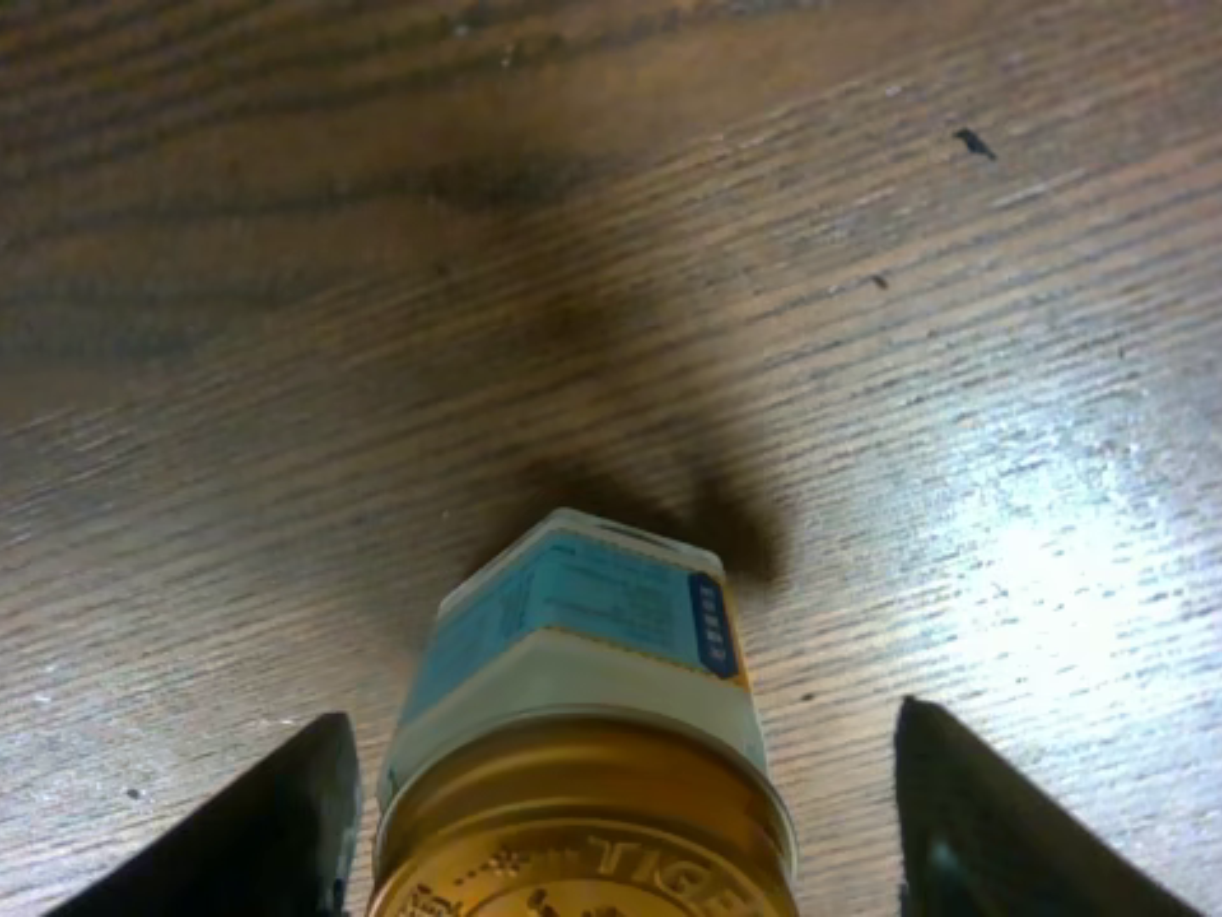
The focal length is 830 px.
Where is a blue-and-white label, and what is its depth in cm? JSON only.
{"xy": [581, 587], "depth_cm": 9.5}
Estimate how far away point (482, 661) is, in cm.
8.9
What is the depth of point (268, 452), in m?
0.110
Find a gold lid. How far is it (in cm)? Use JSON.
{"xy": [586, 816], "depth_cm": 7.0}
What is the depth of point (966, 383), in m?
0.104
